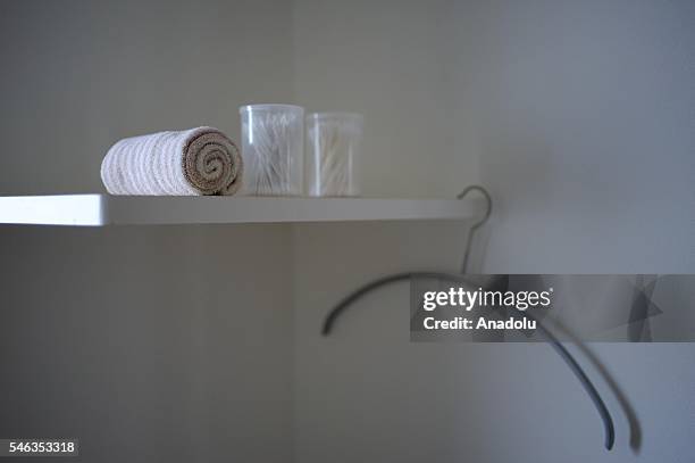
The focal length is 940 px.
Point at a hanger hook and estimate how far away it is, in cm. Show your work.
Position in the image: (477, 223)
Endpoints: (465, 272), (480, 187)
Span in the image = √((480 − 465)² + (272 − 187)²) = 86 px
Actual span ≈ 10.7 cm
Depth = focal length × actual span / span in the image = 940 × 10.7 / 86 = 117.0 cm
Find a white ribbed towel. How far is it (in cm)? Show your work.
Position in the image: (174, 164)
Endpoints: (101, 167), (241, 160)
Span in the image = √((241 − 101)² + (167 − 160)²) = 140 px
Actual span ≈ 13.2 cm
Depth = focal length × actual span / span in the image = 940 × 13.2 / 140 = 88.6 cm
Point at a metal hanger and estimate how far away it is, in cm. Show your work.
Position in the image: (496, 286)
Endpoints: (383, 277), (612, 420)
Span in the image = √((612 − 383)² + (420 − 277)²) = 270 px
Actual span ≈ 31.3 cm
Depth = focal length × actual span / span in the image = 940 × 31.3 / 270 = 109.0 cm
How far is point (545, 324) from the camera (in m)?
1.118
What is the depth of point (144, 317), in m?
1.107
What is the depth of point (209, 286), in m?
1.185
